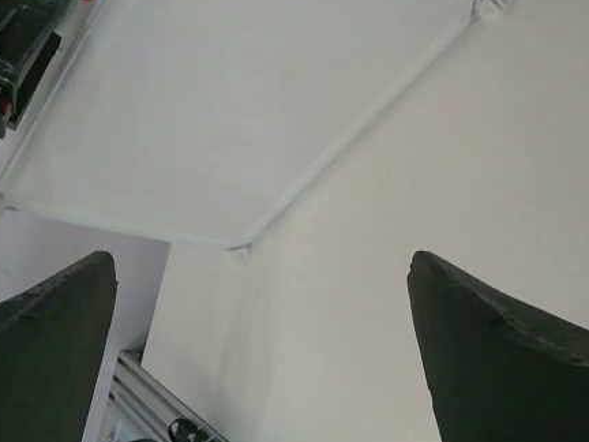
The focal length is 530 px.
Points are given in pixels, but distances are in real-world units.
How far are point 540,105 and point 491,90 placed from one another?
4.8 centimetres

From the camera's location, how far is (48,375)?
4.07 inches

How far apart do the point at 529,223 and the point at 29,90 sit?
1.314 ft

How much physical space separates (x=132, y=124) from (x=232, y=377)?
0.351 metres

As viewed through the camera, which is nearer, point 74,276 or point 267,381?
point 74,276

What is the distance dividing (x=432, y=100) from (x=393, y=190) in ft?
0.313

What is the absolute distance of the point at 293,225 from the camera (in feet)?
2.062

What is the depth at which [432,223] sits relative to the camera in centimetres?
50.0

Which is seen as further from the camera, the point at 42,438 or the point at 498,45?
the point at 498,45

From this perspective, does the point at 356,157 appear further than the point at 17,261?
No

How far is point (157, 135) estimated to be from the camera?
0.475 m

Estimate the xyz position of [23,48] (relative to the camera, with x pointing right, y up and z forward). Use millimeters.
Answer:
(-169, 108, 319)

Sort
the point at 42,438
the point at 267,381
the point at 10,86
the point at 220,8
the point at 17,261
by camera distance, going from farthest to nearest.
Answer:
the point at 17,261 → the point at 267,381 → the point at 220,8 → the point at 10,86 → the point at 42,438

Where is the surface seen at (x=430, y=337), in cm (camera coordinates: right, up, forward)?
(3.3, -2.8, 13.1)

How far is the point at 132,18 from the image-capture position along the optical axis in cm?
37.7

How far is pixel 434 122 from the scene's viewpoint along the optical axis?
0.517 m

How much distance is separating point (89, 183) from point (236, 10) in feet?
0.706

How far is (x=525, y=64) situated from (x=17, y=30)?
400mm

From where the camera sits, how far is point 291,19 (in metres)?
0.426

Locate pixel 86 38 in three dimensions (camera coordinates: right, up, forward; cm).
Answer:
(-15.3, 13.4, 37.9)

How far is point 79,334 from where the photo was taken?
0.120 metres

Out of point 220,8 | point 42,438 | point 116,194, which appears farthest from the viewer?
point 116,194

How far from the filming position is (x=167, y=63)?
1.368 ft
